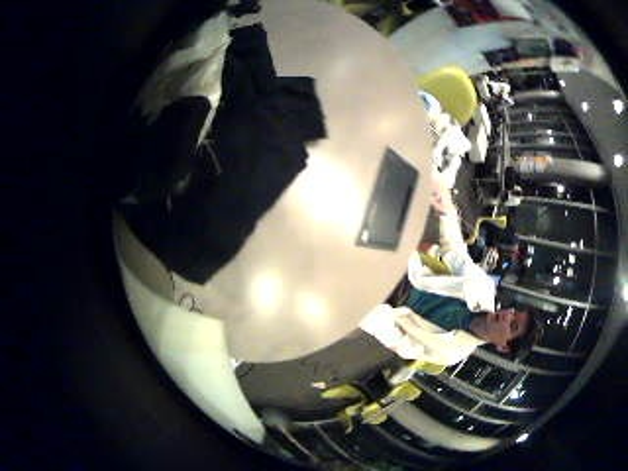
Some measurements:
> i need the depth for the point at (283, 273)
It's roughly 218mm from the lens.
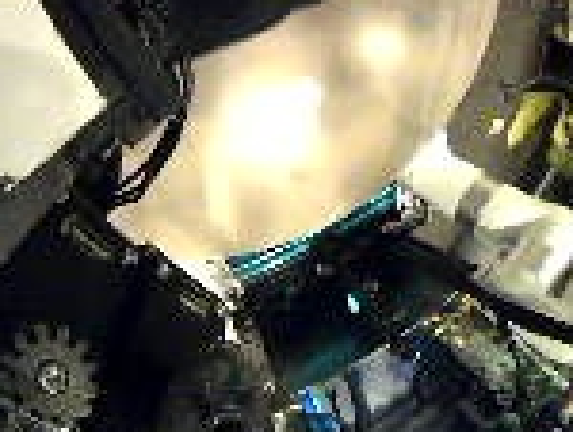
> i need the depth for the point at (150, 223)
It's roughly 299mm from the lens.
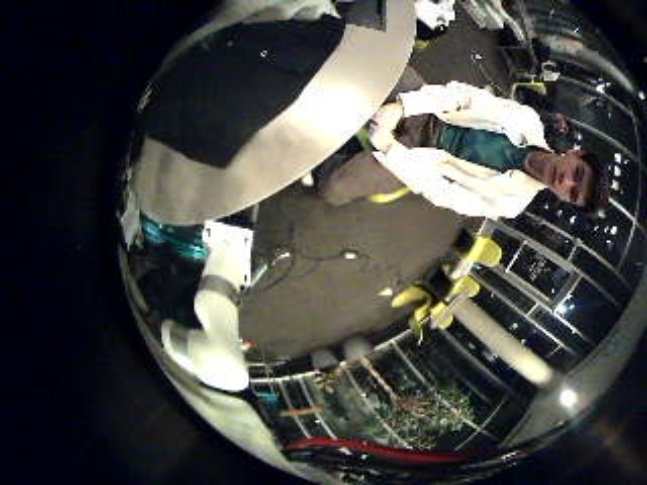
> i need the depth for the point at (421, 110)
It's roughly 494mm from the lens.
